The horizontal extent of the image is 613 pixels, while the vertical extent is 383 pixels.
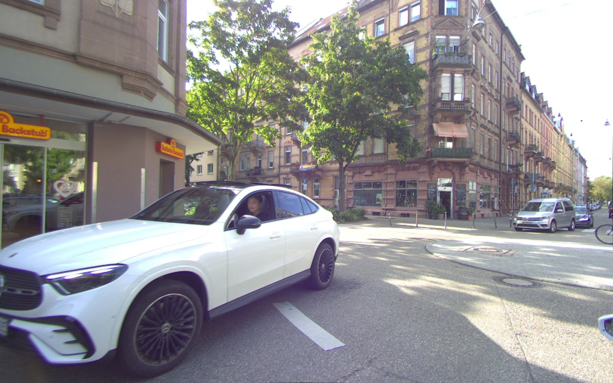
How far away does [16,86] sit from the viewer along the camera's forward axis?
5299mm

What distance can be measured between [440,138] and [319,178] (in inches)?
487

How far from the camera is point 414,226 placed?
698 inches

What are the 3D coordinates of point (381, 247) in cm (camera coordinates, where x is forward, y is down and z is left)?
(917, 151, -211)

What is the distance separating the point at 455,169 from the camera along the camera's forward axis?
81.4 feet

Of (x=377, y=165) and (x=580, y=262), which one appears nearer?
(x=580, y=262)

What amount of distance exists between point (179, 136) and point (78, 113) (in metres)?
2.62

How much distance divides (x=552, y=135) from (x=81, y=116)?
7920 centimetres

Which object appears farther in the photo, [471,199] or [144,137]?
[471,199]

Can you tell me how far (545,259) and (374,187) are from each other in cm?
2111

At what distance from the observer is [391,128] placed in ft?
72.2

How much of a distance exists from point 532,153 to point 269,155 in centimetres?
3817

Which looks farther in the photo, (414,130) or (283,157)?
(283,157)

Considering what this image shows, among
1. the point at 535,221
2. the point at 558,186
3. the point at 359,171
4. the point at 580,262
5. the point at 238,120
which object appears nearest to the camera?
the point at 580,262

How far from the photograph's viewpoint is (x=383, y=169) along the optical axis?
27.5m

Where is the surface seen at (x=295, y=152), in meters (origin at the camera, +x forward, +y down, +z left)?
(35.53, -4.46, 1.56)

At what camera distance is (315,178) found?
3741 centimetres

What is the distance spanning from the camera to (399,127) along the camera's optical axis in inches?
857

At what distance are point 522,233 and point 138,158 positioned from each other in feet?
50.3

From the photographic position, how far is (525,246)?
8.83m

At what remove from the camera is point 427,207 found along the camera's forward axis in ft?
80.0

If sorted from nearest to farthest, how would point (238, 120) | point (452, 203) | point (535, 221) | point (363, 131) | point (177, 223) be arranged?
1. point (177, 223)
2. point (238, 120)
3. point (535, 221)
4. point (363, 131)
5. point (452, 203)

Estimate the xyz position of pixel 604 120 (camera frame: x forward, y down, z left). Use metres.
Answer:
(27.83, -6.25, -26.19)
